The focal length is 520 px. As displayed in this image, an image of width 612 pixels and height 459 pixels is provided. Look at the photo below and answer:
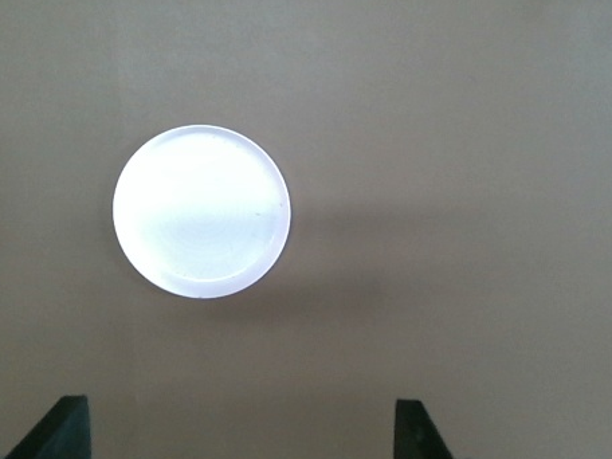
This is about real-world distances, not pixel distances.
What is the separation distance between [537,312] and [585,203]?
136mm

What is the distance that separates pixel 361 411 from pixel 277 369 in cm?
11.5

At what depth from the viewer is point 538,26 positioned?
55.1 cm

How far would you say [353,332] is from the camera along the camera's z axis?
1.976ft

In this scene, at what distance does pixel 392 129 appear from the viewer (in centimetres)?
55.9

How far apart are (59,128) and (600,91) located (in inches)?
22.80

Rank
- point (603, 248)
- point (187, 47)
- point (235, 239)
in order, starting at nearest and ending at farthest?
point (187, 47) → point (235, 239) → point (603, 248)

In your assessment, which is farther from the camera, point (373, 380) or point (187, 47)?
point (373, 380)

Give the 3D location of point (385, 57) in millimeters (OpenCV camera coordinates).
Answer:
(83, -180, 543)

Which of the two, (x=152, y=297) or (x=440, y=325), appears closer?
(x=152, y=297)

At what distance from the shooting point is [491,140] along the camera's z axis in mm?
572

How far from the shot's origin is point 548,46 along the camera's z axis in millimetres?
556

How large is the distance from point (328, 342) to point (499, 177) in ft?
0.876

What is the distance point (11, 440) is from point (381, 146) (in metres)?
0.545

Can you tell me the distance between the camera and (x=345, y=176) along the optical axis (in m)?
0.565

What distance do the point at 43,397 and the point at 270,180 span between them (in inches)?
14.32

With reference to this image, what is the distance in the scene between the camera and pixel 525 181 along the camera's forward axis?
0.585 metres

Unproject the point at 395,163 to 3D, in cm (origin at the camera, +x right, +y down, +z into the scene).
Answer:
(9.6, -7.2, 56.7)

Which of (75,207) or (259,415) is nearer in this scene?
(75,207)

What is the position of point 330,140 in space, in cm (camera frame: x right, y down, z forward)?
(2.6, -9.5, 55.6)

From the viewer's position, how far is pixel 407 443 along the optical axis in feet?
0.452

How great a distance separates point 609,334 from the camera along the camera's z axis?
0.633 m

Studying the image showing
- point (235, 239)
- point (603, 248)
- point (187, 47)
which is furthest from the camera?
point (603, 248)
